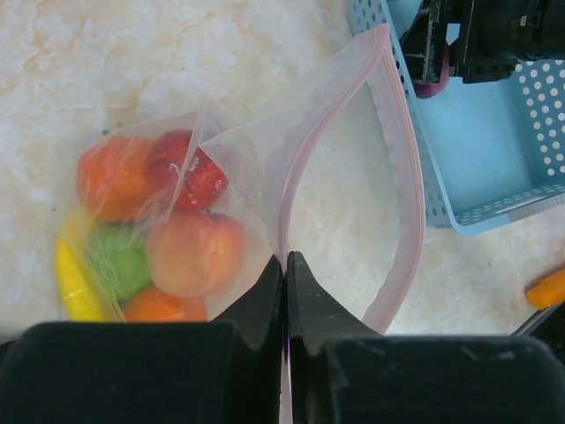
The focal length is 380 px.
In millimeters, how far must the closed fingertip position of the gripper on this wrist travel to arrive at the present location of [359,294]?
288

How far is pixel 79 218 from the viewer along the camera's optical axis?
1.046 feet

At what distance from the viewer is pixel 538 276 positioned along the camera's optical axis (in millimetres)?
469

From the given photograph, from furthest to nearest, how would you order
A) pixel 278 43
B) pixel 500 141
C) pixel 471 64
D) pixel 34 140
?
1. pixel 500 141
2. pixel 278 43
3. pixel 34 140
4. pixel 471 64

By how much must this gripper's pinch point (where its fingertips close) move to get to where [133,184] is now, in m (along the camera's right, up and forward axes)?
(-0.122, 0.042, 0.159)

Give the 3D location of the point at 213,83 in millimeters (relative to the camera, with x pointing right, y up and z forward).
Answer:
(-73, 135, 402)

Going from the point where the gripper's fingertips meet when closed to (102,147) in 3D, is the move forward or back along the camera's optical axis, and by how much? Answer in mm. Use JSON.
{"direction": "forward", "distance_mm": 155}

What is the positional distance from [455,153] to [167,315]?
370mm

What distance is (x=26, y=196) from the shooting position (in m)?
0.35

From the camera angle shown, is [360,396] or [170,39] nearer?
[360,396]

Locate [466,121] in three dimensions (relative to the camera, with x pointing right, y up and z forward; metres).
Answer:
(0.226, 0.111, 0.463)

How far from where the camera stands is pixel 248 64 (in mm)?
412

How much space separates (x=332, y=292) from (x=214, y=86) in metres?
0.25

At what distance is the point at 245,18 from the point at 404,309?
0.37 metres

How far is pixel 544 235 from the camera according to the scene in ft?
1.56

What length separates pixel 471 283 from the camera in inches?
17.60

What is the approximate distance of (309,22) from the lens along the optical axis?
432 mm

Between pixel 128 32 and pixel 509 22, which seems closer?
pixel 509 22

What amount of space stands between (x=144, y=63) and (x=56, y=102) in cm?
9.3

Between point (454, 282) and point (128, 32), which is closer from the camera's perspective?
point (128, 32)

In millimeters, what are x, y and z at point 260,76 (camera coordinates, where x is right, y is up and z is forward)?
(-24, 147, 414)

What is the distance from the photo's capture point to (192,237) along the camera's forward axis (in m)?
0.30

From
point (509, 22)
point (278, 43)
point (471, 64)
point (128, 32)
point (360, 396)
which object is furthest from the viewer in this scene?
point (278, 43)

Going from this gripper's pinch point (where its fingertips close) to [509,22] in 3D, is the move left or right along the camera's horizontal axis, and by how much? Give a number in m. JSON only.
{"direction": "right", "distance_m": 0.176}

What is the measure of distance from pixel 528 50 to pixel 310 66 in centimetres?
21.3

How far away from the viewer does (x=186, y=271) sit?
0.979 feet

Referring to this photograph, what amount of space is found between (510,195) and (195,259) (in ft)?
1.29
